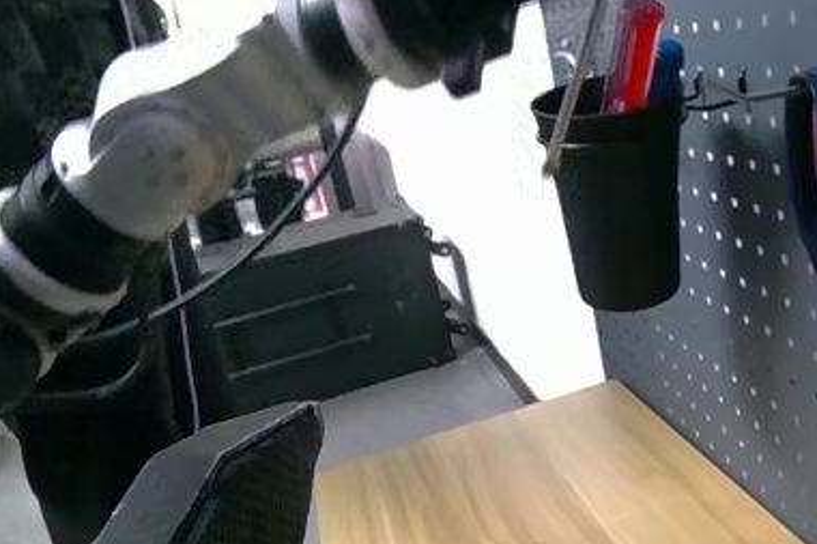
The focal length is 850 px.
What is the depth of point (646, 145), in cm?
40.8
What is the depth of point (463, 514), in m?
0.62
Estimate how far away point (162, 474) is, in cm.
7.6
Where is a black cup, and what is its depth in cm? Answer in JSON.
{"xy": [605, 205], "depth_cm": 43.2}
